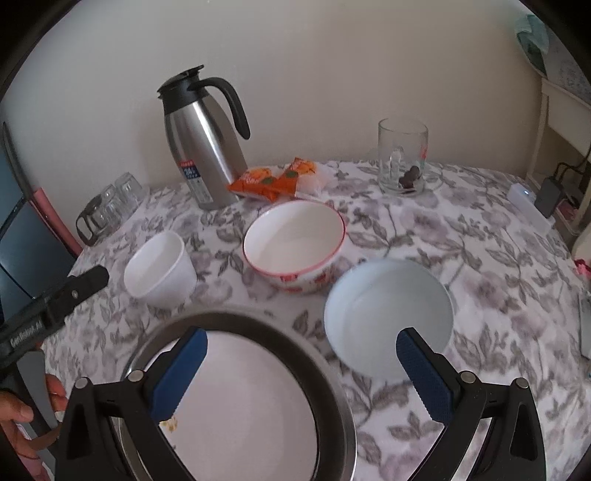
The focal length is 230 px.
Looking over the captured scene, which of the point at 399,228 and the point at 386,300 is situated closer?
the point at 386,300

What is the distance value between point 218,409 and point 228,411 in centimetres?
1.1

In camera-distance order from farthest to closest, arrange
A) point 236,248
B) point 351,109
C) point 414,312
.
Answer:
1. point 351,109
2. point 236,248
3. point 414,312

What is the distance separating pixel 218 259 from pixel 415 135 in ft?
1.12

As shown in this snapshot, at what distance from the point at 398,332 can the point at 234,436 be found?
18.1cm

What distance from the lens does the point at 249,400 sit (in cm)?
17.0

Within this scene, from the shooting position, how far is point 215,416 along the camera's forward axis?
0.17m

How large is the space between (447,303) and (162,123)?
685mm

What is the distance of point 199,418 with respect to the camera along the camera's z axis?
16.7 cm

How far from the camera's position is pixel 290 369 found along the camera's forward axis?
0.515 ft

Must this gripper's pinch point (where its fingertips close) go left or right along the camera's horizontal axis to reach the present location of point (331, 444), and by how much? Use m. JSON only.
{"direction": "right", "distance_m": 0.020}

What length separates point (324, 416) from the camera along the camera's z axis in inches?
5.12

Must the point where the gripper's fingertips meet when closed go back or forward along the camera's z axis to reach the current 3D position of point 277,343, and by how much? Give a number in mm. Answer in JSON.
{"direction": "forward", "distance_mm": 41}

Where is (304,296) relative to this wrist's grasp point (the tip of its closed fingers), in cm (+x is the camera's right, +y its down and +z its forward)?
(0.4, 0.4, 12.9)

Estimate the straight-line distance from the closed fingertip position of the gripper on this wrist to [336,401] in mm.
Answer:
65

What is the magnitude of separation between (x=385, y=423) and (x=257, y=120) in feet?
1.82

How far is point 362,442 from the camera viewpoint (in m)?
0.15

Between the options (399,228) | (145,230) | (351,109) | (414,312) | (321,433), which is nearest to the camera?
(321,433)

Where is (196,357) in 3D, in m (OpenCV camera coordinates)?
(-0.048, 0.045, 0.090)

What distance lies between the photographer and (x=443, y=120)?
33.9 centimetres

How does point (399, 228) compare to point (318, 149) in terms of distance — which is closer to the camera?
point (399, 228)

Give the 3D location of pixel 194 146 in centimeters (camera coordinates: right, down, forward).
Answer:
(-17.7, -19.3, 31.8)

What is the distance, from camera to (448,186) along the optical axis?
332 mm

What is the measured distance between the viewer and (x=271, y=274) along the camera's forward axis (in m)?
0.21

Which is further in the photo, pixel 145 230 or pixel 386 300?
pixel 145 230

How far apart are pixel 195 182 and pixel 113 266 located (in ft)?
0.92

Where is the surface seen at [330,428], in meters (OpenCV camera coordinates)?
(0.021, 0.114, 0.123)
